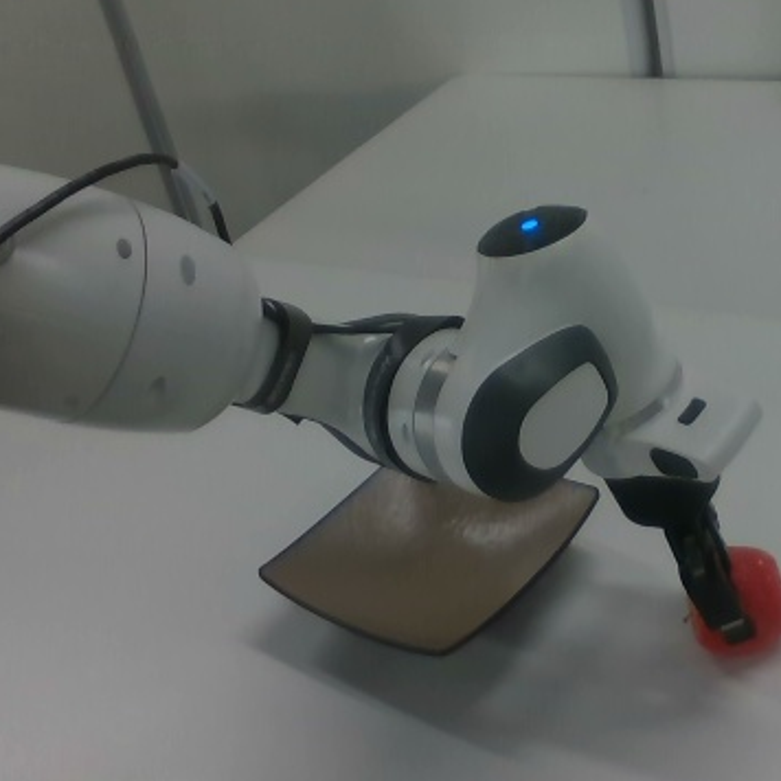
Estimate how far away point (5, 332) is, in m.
0.554
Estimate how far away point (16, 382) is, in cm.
57.1
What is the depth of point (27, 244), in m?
0.556
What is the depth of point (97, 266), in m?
0.573
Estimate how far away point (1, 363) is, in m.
0.560
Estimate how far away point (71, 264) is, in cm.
56.6
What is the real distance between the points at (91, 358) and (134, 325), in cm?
2.3
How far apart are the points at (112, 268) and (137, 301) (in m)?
0.018
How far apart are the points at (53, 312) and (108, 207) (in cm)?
6.0
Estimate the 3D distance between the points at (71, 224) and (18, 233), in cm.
2.4
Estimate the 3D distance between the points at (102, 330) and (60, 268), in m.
0.032
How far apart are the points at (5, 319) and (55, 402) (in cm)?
5.2
